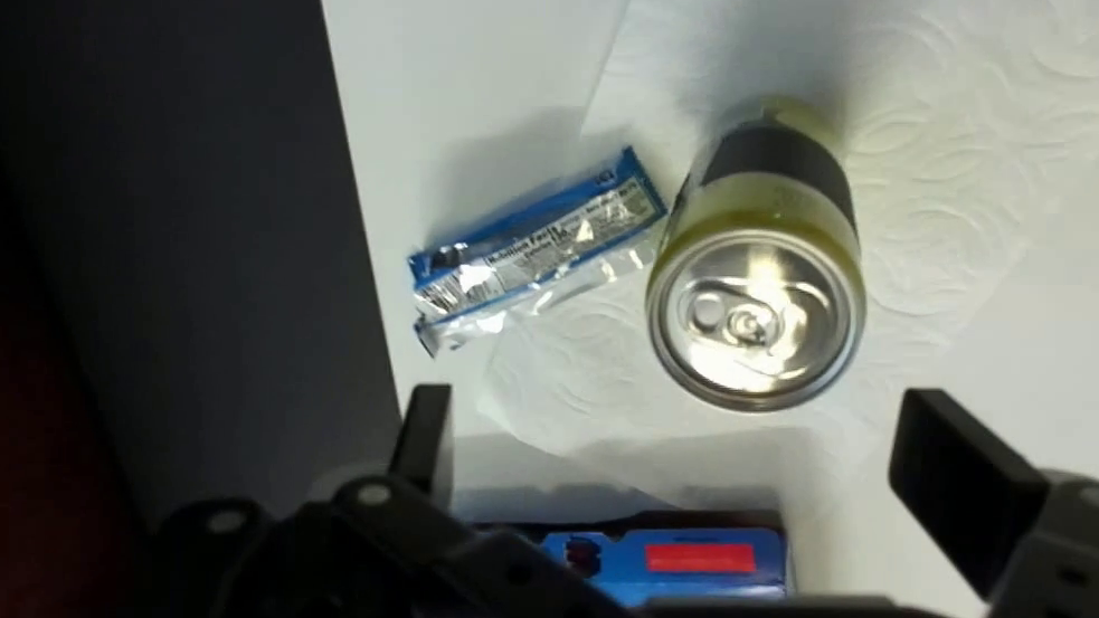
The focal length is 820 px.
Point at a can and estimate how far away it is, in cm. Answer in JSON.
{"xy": [767, 253], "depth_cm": 20.4}
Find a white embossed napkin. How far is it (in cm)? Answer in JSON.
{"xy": [978, 140], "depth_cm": 30.8}
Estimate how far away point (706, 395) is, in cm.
22.5
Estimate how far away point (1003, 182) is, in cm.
31.2
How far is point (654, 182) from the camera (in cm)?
35.0
